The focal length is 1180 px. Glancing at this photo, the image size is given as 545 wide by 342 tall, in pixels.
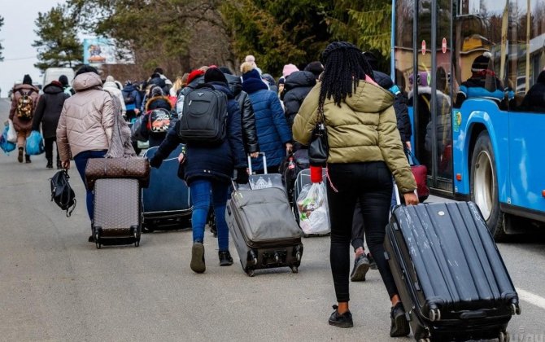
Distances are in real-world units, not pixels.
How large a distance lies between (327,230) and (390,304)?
4166 mm

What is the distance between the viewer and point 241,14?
110 ft

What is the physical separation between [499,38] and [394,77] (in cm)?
429

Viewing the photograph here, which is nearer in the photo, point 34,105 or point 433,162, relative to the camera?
point 433,162

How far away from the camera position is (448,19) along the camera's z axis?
12695 mm

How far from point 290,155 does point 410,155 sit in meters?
2.67

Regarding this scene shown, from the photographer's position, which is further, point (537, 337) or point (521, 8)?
point (521, 8)

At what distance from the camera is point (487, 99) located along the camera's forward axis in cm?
1130

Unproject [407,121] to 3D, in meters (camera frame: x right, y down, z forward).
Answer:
(1.26, -0.46, 11.03)

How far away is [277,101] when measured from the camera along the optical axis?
1291 cm

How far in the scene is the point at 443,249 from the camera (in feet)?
21.0

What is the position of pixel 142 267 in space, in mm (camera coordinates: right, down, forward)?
(-1142, 849, 10422)

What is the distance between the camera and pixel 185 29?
42719 millimetres

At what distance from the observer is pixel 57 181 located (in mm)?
12664

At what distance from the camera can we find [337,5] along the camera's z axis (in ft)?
96.0

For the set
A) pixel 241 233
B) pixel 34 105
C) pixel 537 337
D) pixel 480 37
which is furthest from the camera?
pixel 34 105

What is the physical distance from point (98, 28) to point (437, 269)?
39.5 meters

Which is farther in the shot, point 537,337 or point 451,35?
point 451,35

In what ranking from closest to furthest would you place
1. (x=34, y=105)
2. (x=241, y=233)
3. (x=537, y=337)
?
(x=537, y=337) → (x=241, y=233) → (x=34, y=105)

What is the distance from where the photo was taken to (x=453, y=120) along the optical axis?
41.1 ft

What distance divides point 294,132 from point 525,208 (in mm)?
3860

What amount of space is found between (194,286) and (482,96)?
151 inches

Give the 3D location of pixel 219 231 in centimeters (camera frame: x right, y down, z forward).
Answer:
(-46, 52, 1021)
